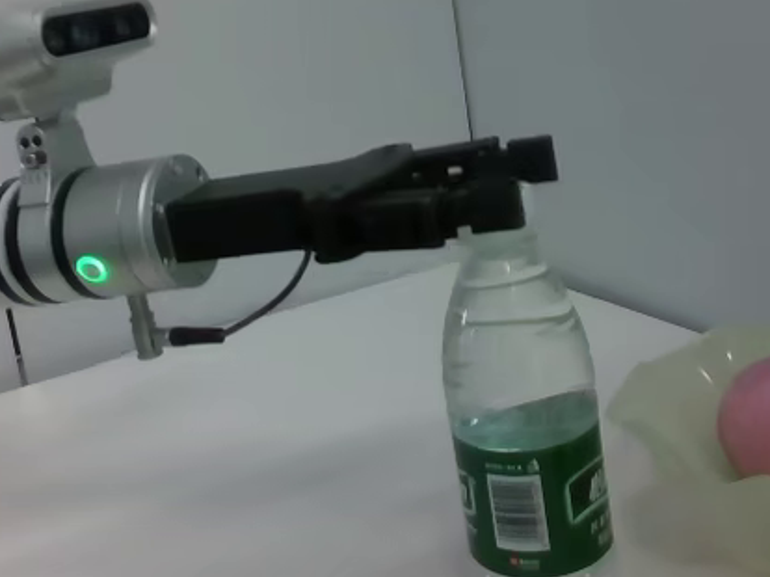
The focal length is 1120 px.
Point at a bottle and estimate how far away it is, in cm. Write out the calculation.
Location: (517, 371)
Opposite edges: (452, 429), (598, 410)
Size in the image = √((598 − 452)² + (429 − 410)²) = 147 px
Actual size ≈ 5.7 cm
Distance = focal length × actual size / size in the image = 1120 × 5.7 / 147 = 43.4 cm
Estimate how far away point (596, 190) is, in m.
0.841
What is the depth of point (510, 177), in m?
0.441
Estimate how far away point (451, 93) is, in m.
0.983
